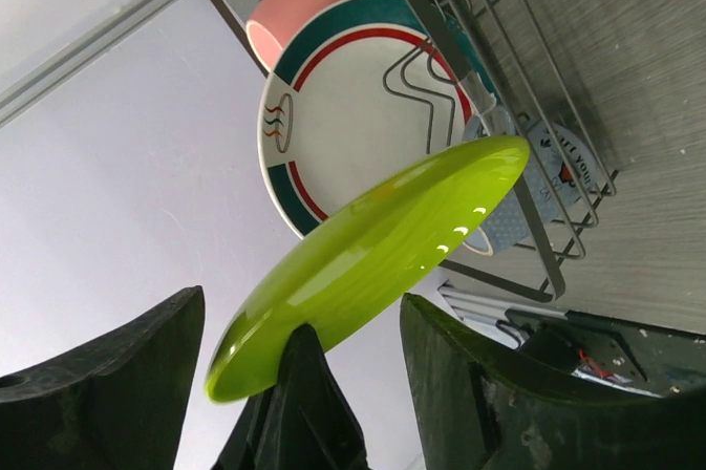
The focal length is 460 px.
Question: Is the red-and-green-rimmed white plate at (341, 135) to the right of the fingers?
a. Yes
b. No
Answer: a

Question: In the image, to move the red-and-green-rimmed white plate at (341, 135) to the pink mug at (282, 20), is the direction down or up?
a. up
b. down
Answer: a

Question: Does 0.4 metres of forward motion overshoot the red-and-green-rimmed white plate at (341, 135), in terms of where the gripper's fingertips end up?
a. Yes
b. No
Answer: a

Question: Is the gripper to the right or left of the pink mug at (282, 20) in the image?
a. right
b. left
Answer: a

